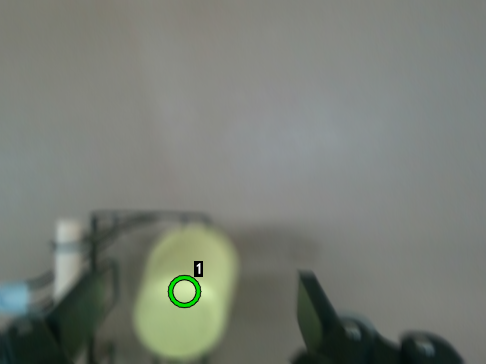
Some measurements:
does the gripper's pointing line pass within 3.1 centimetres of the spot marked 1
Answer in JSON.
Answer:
{"answer": true}
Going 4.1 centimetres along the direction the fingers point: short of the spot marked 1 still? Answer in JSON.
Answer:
{"answer": false}
